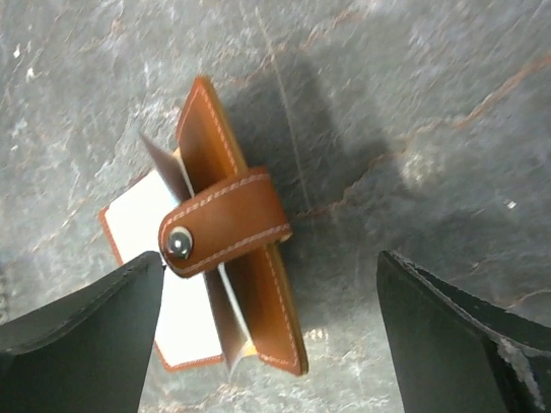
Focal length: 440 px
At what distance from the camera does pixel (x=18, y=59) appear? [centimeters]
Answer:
About 32.1 centimeters.
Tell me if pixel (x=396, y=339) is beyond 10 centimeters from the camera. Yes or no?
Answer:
yes
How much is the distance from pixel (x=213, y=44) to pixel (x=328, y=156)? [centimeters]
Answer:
roughly 7.5 centimeters
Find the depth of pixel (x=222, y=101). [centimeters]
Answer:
The depth is 19.3 centimeters.
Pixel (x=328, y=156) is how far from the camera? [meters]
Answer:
About 0.163 meters from the camera.
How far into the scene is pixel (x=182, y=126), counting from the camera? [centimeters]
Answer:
I'd estimate 17.1 centimeters.
